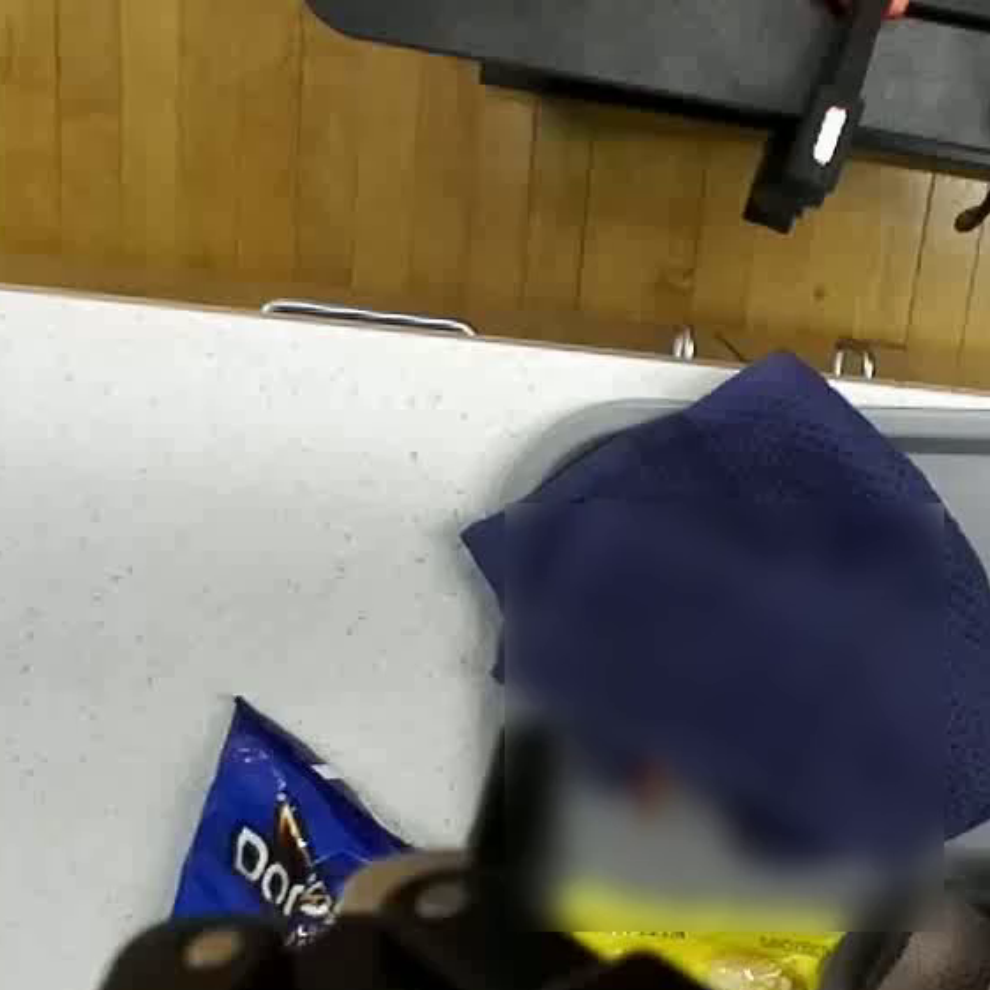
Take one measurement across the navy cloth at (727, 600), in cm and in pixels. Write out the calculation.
True span ≈ 18.6 cm
Opposite edges: (638, 425), (857, 852)
Span in pixels = sqrt((857 - 638)^2 + (852 - 425)^2) = 480 px
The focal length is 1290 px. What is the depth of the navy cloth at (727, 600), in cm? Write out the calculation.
Distance from the camera = focal length * true span / span in pixels = 1290 * 18.6 / 480 = 50.0 cm
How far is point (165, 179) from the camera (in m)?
1.307
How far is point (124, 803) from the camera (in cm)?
55.6
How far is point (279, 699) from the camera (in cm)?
54.6
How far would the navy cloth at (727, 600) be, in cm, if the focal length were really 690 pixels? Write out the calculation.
Distance from the camera = focal length * true span / span in pixels = 690 * 18.6 / 480 = 26.7 cm
